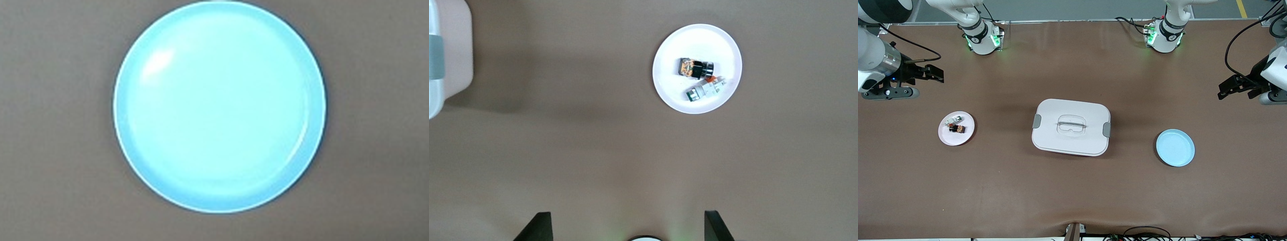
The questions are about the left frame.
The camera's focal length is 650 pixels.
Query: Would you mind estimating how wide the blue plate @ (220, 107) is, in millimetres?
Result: Around 186 millimetres across.
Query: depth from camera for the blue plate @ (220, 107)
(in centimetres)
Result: Close to 57.9 centimetres.
